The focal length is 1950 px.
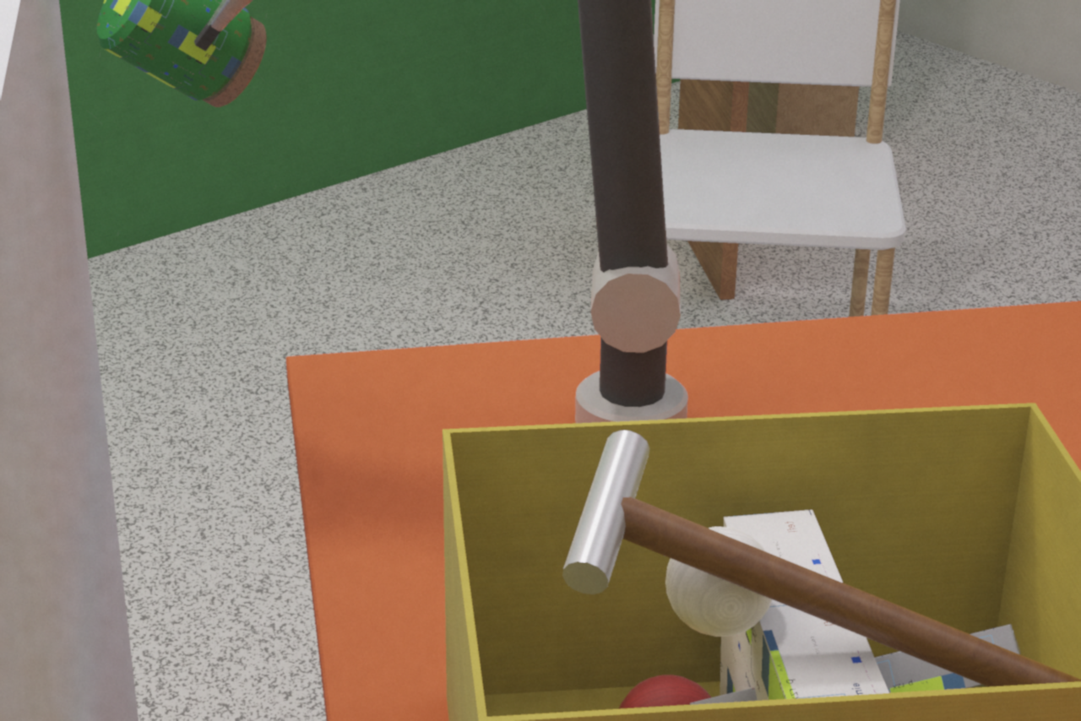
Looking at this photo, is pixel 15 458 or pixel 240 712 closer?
pixel 15 458

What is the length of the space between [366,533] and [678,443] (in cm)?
36.2

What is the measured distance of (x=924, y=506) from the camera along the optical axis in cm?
133.8

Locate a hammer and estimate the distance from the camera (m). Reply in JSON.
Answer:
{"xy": [768, 576], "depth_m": 1.133}

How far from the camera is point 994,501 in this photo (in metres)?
1.342

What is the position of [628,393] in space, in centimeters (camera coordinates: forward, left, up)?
(166.5, -7.6, -2.9)

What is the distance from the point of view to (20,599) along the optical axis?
3.505 feet

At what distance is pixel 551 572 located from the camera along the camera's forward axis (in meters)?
1.331

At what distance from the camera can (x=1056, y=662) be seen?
4.195 feet

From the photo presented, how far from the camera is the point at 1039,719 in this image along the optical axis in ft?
3.447

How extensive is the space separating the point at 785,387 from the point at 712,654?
450mm

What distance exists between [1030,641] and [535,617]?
0.338 meters

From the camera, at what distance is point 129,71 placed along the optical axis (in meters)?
3.966

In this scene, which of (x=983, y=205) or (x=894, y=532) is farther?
(x=983, y=205)

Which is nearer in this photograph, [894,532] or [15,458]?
[15,458]

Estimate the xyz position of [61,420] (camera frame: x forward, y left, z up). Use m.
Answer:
(1.384, 0.341, -0.042)

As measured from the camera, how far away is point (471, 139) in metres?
4.646

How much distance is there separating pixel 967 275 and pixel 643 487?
2877 mm
